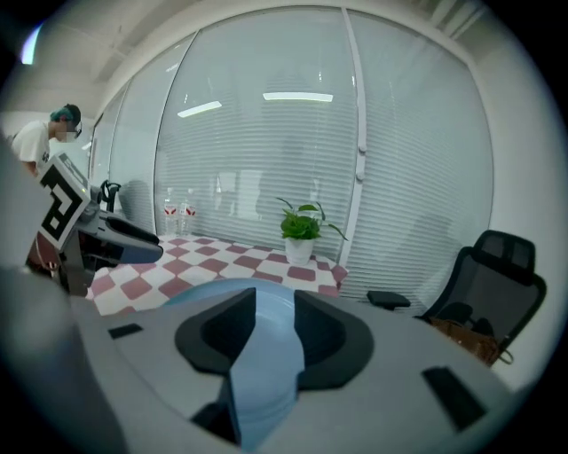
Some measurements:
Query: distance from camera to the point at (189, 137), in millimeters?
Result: Its depth is about 535 mm.
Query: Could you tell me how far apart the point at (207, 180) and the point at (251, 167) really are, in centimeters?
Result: Roughly 23.1 cm.
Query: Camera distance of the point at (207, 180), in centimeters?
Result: I'd say 56.8 cm.
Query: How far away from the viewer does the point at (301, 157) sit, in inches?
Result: I'd estimate 18.9 in.
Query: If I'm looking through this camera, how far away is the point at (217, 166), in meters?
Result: Somewhere near 0.544 m.
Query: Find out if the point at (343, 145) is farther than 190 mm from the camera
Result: Yes.
